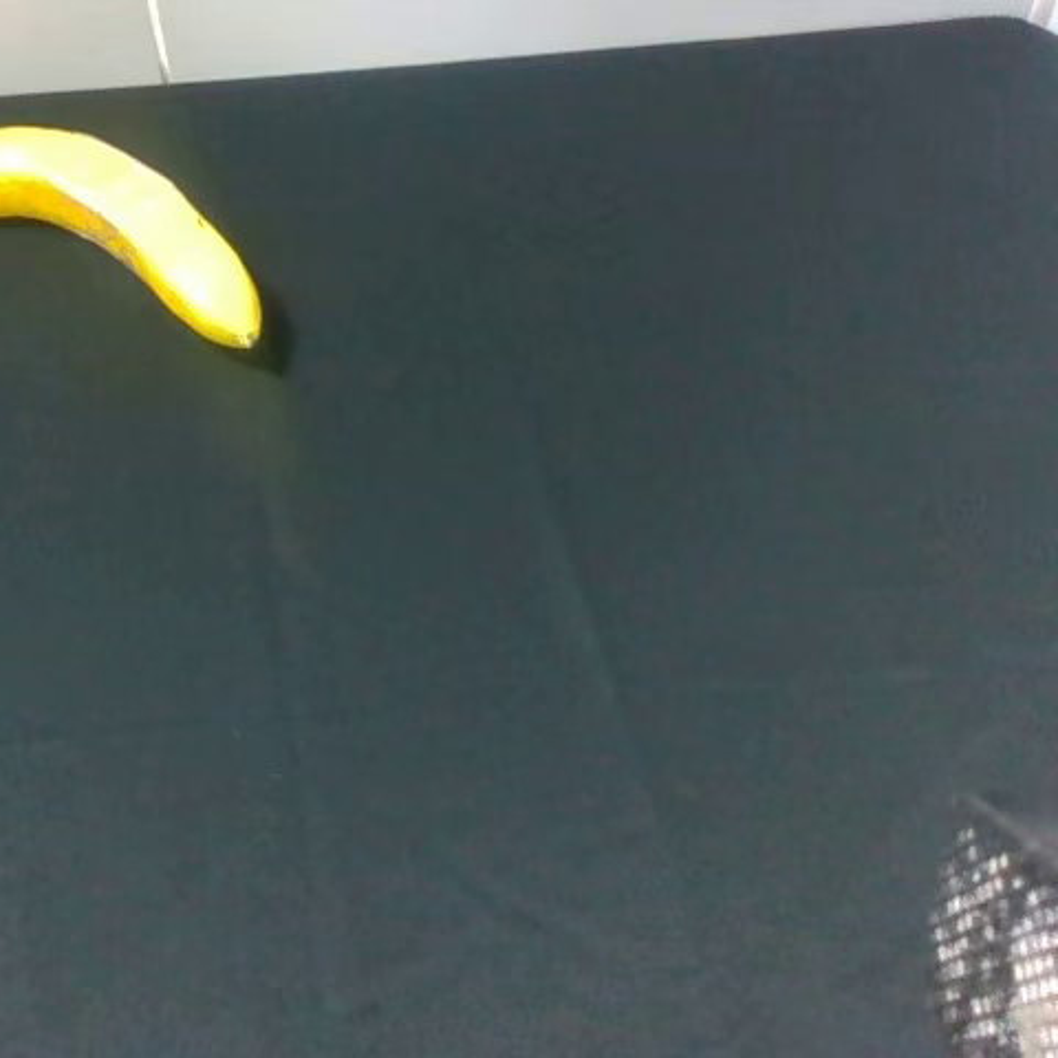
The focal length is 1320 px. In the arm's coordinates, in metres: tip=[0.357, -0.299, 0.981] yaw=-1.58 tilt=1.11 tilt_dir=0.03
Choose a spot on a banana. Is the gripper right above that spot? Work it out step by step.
Banana: at (89, 208)
Going straight down, the gripper lands: below the image
Error right in the image ≈ -0.117 m
Error up in the image ≈ 0.385 m
Image right, in the arm's axes = (cos(yaw), sin(yaw)) = (cos(-1.58), sin(-1.58)) = (-0.009, -1.000)
Image up, in the arm's axes = (-sin(yaw), cos(yaw)) = (1.000, -0.009)
Move = error right * image right + error up * image up = -0.117 * (-0.009, -1.000) + 0.385 * (1.000, -0.009) = (0.386, 0.114) m
Goal = tip + move = (0.357, -0.299) + (0.386, 0.114) = (0.743, -0.185) m
Distance to move = sqrt(0.386^2 + 0.114^2) = 0.402 m
Lined up (within 0.02 m)? 0.402 >= 0.02, so no
